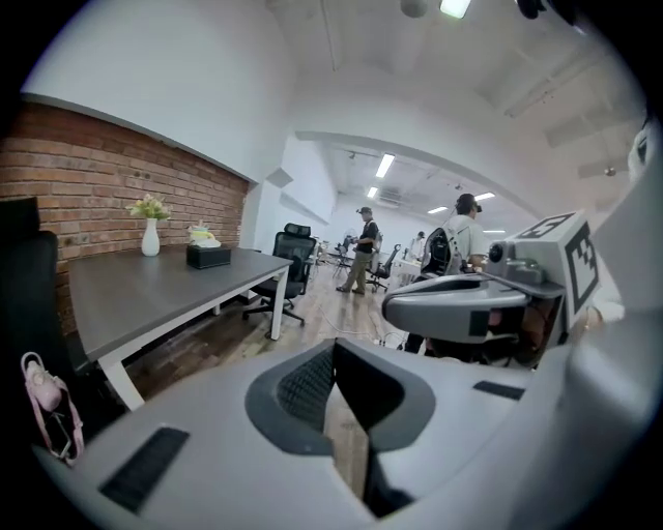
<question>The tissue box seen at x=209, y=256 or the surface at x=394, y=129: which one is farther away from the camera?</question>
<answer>The surface at x=394, y=129</answer>
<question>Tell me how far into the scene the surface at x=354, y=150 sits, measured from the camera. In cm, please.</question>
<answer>307.8 centimeters</answer>
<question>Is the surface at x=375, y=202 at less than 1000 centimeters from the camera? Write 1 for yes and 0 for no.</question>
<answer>1</answer>
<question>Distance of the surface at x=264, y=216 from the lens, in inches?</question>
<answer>67.1 inches</answer>
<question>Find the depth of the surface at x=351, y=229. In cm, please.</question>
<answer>508.7 centimeters</answer>
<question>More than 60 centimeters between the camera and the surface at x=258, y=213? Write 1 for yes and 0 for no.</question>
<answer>1</answer>
